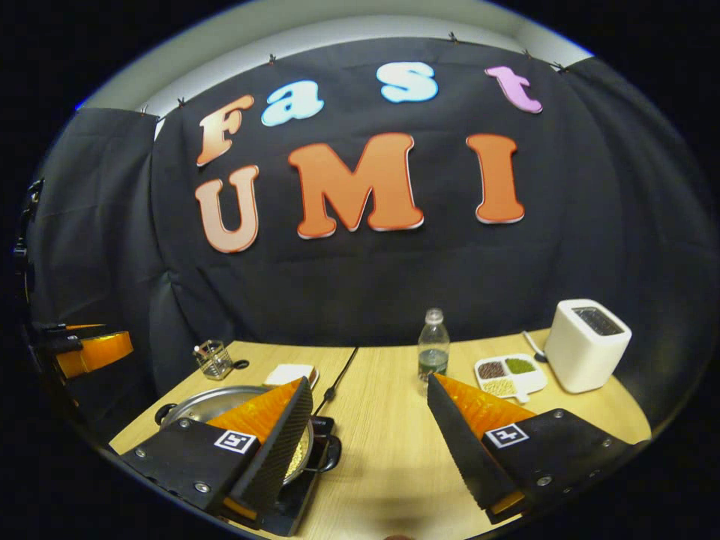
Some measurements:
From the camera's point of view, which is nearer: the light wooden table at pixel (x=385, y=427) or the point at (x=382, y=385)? light wooden table at pixel (x=385, y=427)
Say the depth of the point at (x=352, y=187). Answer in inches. 25.2
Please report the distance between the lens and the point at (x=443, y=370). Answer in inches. 15.9
